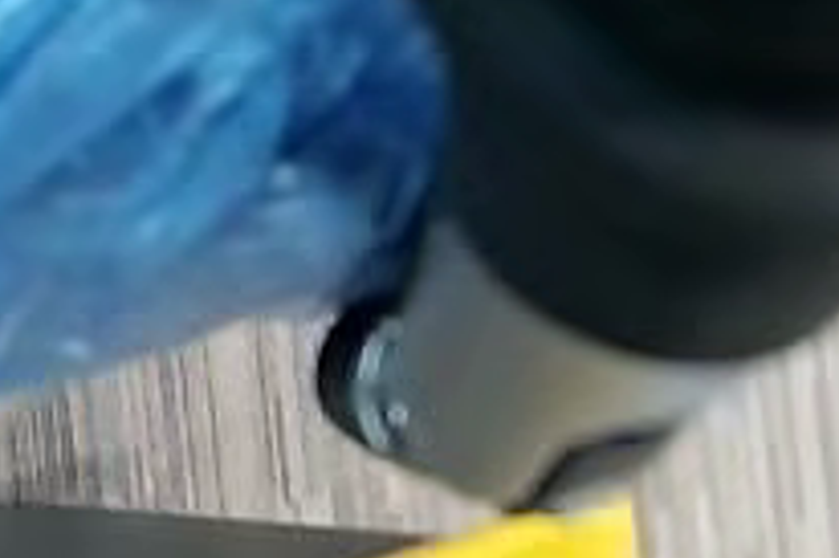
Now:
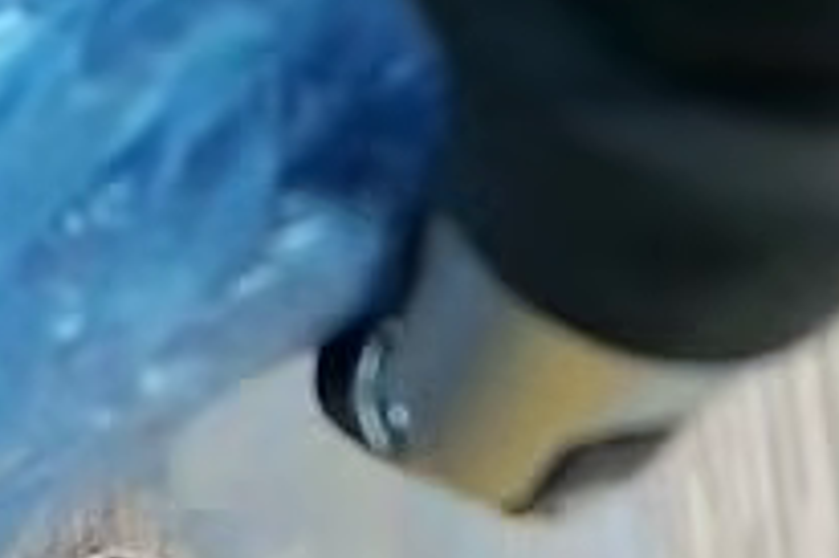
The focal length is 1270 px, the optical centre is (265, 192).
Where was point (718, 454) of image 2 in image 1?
[720, 467]
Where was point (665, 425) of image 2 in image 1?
on the gripper
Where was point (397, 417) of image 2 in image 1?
on the gripper
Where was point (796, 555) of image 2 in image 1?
out of view
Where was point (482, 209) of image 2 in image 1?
on the gripper
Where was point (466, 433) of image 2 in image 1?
on the gripper
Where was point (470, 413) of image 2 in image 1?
on the gripper
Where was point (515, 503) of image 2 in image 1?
on the gripper
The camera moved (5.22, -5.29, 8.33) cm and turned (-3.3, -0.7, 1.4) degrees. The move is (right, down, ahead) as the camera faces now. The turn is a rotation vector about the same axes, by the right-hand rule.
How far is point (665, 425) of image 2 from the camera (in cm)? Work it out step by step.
Match in image 1: it moves with the camera, so can't triangulate
Depth by eye: about 9.2 cm
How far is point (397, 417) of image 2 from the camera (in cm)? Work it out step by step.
Match in image 1: it moves with the camera, so can't triangulate
Depth by eye: about 10.6 cm
